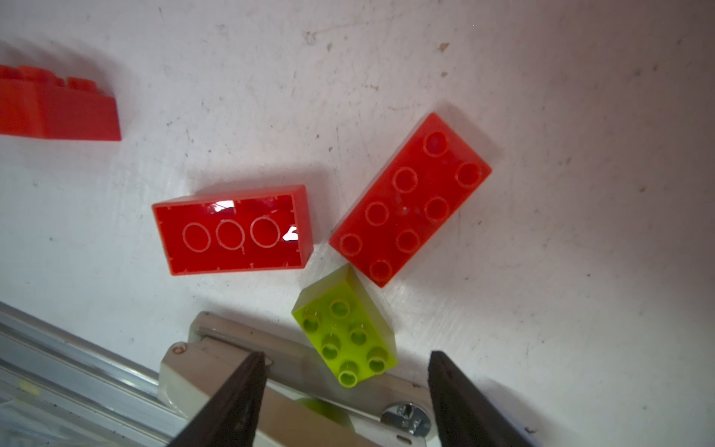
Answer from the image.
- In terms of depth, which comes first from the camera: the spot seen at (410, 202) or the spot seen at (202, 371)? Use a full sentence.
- When the spot seen at (410, 202) and the spot seen at (202, 371) are compared by distance to the camera, the closer is the spot seen at (410, 202).
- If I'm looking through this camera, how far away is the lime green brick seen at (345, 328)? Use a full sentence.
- From the lens, the lime green brick seen at (345, 328) is about 11.7 cm away.
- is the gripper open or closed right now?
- Open, fingers apart
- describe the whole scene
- Three red toy bricks and a lime green one lie on a pale, scuffed surface, with one red brick cut off at the left edge. A beige-grey hinged-looking object and a metallic rail run along the lower left. Two dark fingertips show at the bottom edge.
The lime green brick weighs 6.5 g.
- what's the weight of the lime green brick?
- 6.5 g
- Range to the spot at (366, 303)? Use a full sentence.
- The distance between the lens and the spot at (366, 303) is 12.1 cm.
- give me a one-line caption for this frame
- Red and lime green toy bricks scattered on a pale, scuffed surface.
